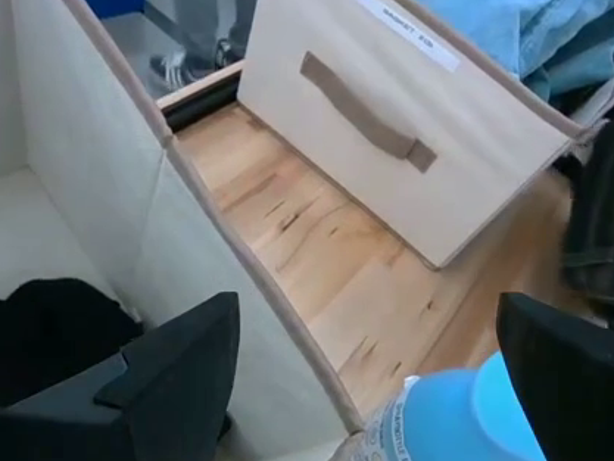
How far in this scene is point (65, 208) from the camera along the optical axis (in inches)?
13.78

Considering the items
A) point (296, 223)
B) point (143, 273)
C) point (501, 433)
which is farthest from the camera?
point (296, 223)

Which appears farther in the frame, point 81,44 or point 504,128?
point 504,128

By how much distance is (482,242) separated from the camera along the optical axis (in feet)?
1.705

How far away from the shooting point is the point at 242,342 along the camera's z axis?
22.5 centimetres

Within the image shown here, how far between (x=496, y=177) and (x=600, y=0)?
198 millimetres

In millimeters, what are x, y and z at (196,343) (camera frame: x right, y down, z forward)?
(-18, 19, 80)

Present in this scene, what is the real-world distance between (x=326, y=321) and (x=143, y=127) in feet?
0.832

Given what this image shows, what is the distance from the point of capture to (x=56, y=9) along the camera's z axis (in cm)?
22.7

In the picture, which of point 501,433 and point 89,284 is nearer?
point 501,433

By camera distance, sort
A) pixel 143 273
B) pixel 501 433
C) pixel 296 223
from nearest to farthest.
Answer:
pixel 501 433, pixel 143 273, pixel 296 223

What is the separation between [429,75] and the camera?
0.367 meters

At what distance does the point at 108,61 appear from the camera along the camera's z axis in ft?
0.700

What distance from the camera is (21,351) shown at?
278 millimetres

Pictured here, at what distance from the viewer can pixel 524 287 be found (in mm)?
501

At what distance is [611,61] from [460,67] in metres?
0.210

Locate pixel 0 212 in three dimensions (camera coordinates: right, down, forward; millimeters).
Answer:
(-220, -13, 350)

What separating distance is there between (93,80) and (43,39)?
0.166 feet

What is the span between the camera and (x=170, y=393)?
0.071 m

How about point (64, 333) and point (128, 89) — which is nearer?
point (128, 89)

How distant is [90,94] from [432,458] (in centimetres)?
23.4

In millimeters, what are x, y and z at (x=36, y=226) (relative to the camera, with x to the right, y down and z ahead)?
(-196, -3, 354)

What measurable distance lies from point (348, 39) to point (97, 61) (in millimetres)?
233
